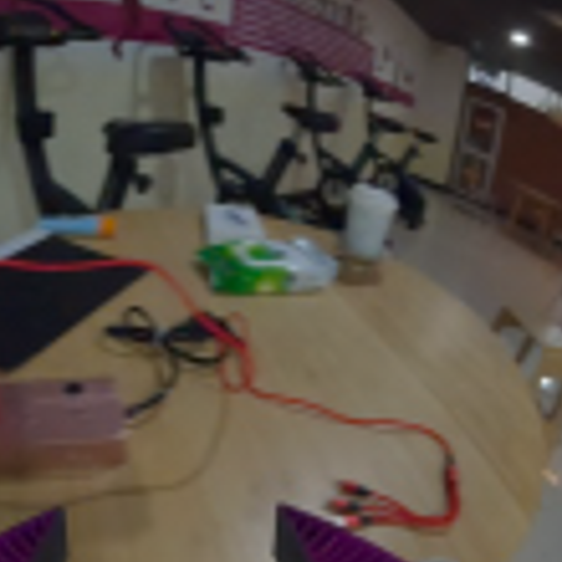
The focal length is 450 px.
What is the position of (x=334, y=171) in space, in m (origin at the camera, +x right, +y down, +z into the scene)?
(0.454, -0.876, 3.499)

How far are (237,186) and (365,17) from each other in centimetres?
338.3

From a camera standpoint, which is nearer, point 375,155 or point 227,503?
point 227,503

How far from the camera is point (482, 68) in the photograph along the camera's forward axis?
6631mm

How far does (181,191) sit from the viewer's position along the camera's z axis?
2.868 metres

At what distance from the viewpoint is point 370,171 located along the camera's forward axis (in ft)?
16.189

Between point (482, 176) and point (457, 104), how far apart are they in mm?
1297

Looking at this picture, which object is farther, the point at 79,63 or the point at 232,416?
the point at 79,63

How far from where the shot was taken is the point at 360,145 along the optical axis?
5038 millimetres

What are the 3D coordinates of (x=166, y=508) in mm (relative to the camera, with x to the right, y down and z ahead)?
(-83, 174, 304)

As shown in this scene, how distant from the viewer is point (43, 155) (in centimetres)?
145.6

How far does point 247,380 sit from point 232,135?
293.7 centimetres

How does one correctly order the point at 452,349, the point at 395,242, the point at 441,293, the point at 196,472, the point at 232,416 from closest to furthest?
the point at 196,472 < the point at 232,416 < the point at 452,349 < the point at 441,293 < the point at 395,242

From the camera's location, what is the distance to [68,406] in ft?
1.095

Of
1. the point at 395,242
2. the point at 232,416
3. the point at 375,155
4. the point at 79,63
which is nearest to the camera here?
the point at 232,416

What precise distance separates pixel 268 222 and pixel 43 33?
1.107m

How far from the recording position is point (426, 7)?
493.2 cm

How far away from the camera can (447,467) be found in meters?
0.414

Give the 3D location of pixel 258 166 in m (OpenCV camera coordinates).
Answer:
(-0.155, -0.936, 3.565)

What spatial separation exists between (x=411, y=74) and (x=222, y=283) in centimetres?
677.0

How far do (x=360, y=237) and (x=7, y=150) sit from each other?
174.9 centimetres

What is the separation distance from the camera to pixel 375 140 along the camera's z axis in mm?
3471

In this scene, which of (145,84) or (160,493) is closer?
(160,493)
